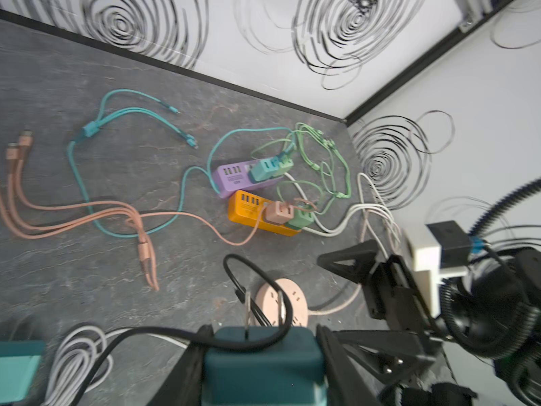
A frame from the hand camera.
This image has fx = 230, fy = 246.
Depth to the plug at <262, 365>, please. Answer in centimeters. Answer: 7.1 cm.
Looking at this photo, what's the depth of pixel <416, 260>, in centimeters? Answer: 20.5 cm.
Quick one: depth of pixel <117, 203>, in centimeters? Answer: 31.8 cm.
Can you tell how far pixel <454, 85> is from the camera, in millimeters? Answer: 674 mm.
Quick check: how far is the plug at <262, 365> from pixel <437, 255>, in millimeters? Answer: 195 mm.
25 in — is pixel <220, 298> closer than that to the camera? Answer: Yep.
